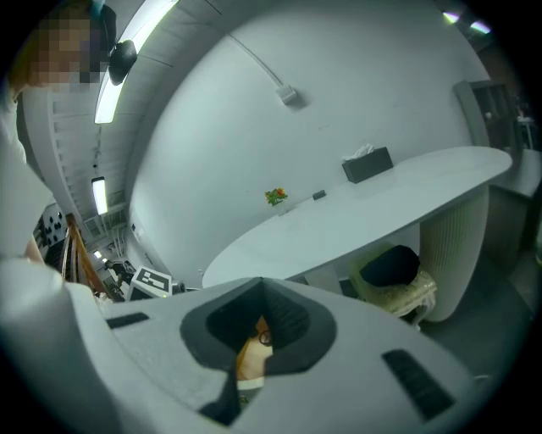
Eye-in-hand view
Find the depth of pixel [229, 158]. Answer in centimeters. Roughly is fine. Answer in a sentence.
Seen from the camera, pixel [229, 158] lies at a depth of 79 centimeters.
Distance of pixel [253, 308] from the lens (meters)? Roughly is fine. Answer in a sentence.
Looking through the camera, pixel [253, 308] is about 0.09 meters away.
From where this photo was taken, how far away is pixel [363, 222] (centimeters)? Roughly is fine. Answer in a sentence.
Along the camera's viewing axis, pixel [363, 222] is 24 centimeters out.
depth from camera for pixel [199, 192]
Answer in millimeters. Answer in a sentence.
The depth of pixel [199, 192] is 990 millimeters.
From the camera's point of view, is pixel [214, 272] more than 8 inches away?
Yes.
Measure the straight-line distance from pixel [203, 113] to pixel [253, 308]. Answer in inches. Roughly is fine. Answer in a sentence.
The Euclidean distance from pixel [203, 113] to pixel [253, 308] measures 44 inches.
